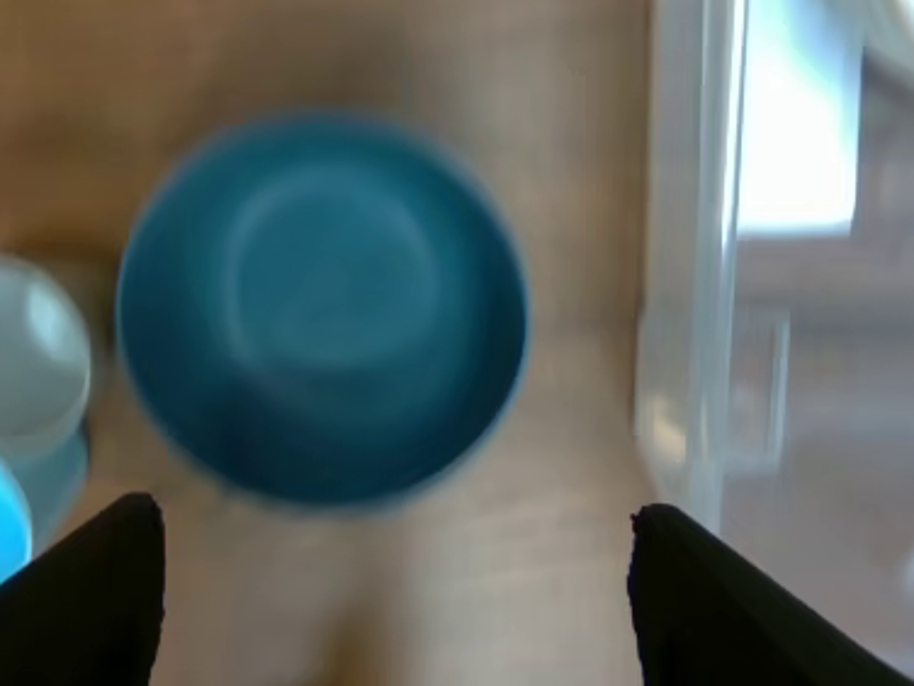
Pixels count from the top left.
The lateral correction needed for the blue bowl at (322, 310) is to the left.
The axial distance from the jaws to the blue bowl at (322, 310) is 260 mm.
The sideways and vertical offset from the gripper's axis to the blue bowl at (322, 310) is 40 mm left and 120 mm down.
